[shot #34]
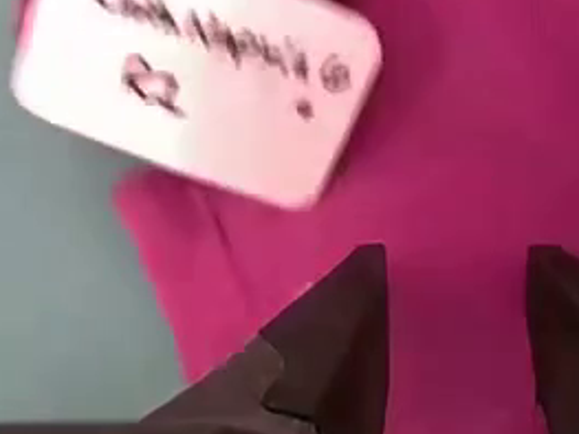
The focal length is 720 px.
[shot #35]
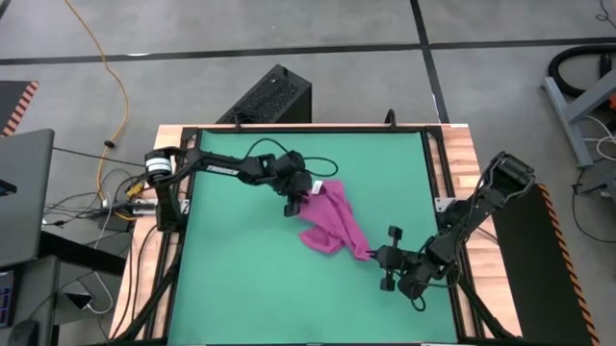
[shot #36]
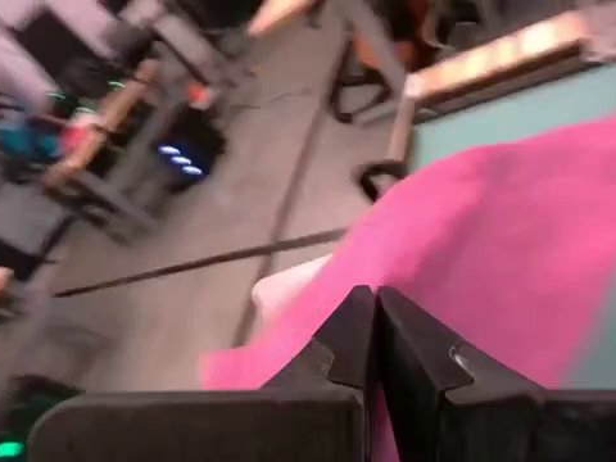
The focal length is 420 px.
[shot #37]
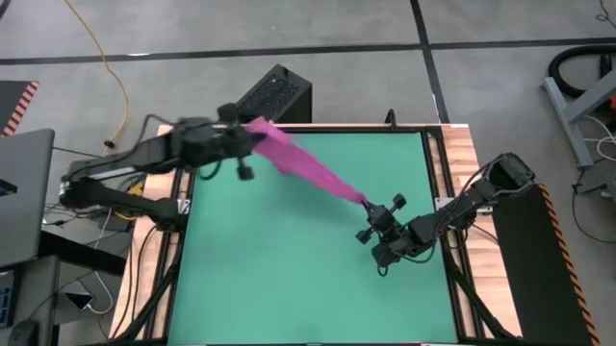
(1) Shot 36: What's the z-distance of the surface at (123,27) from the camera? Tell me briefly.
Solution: Around 365.9 cm.
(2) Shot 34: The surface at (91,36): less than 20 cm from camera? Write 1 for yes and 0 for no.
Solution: 1
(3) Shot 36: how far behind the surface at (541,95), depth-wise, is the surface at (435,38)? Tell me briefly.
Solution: It's 180.0 cm farther away.
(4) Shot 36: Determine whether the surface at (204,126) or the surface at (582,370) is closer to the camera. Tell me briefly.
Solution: The surface at (582,370).
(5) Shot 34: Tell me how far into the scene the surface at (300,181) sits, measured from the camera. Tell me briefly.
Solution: Around 11.6 cm.
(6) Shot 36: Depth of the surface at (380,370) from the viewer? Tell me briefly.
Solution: It's about 9.4 cm away.
